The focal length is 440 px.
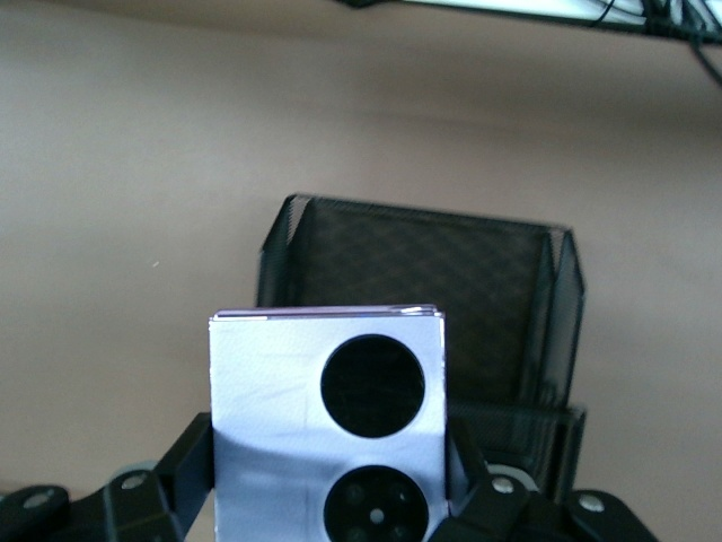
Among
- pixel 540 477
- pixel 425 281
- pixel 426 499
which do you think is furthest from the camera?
pixel 425 281

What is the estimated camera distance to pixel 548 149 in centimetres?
42.5

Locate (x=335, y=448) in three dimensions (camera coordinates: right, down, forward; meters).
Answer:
(-0.009, 0.055, 0.136)

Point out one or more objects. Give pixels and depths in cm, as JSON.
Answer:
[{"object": "phone", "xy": [327, 407], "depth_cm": 13.7}, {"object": "basket", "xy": [417, 265], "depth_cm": 44.7}]

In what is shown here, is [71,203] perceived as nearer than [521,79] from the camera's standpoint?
No

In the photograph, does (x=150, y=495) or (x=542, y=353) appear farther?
(x=542, y=353)

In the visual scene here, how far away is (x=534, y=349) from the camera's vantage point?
1.430 feet

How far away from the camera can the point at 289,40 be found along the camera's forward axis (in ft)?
1.445

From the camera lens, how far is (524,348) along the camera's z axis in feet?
1.459

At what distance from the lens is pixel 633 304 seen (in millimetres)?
431

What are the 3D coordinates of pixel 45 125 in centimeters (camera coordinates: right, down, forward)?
(-34.9, -16.1, 47.5)

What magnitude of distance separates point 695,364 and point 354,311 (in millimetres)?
449

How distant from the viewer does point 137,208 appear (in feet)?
1.550

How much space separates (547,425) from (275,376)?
0.249 metres

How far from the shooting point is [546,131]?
42.4 centimetres

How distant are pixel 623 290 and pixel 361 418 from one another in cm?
39.3

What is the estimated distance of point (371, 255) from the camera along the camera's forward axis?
1.477ft

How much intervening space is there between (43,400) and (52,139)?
0.299m
